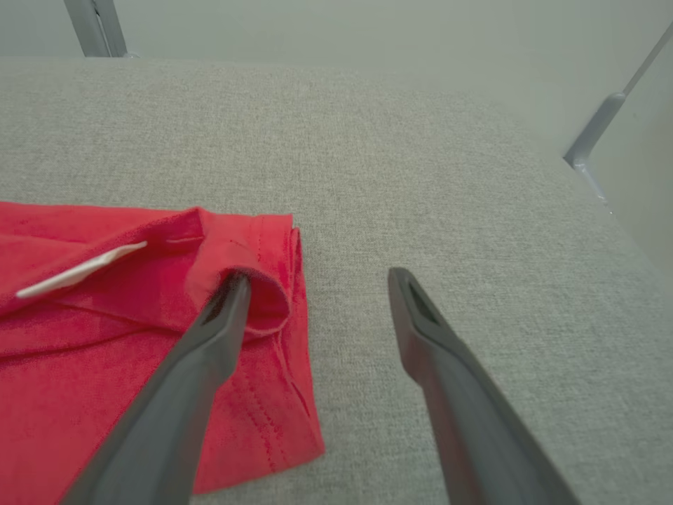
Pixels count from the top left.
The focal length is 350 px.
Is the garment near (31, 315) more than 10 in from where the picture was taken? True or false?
False.

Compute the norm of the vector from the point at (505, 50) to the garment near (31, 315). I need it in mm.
Straight line: 781 mm.

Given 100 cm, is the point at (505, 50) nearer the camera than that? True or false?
True.

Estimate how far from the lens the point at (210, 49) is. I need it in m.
Looks like 0.582 m.

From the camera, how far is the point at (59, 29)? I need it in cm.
Roughly 51.3 cm from the viewpoint.

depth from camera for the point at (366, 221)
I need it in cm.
19.2 cm from the camera.

